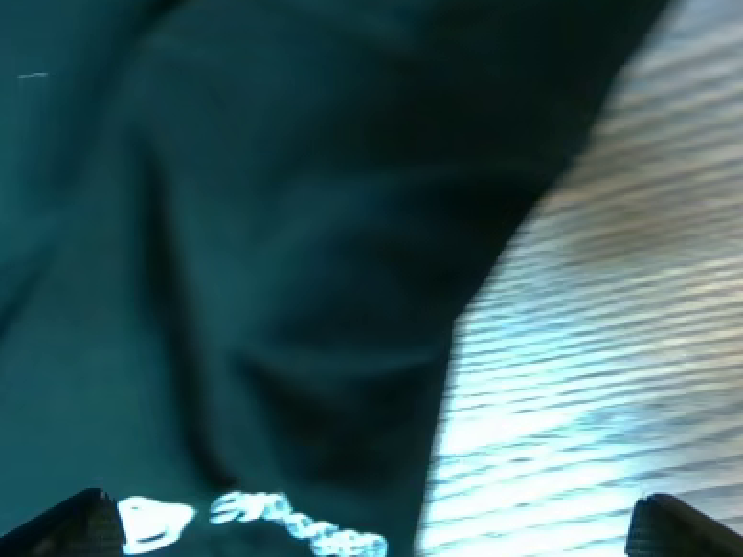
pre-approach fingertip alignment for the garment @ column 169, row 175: left by 0.046m / up by 0.038m
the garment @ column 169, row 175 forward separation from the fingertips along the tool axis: 0.067m
